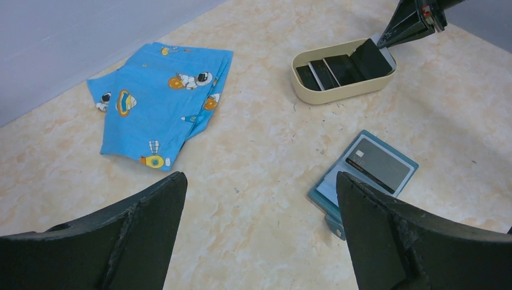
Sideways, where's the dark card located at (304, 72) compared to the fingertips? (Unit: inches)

3 in to the right, more or less.

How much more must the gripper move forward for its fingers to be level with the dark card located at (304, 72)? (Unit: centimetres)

About 35 cm, forward only.

